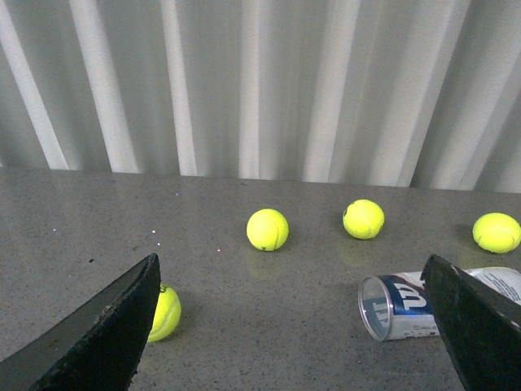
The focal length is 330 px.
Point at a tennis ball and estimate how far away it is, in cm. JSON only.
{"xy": [496, 232], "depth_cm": 53.4}
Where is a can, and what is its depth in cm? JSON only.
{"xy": [395, 307], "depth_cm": 35.8}
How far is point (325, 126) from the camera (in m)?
0.67
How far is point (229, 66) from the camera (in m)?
0.63
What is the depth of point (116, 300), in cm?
7.6
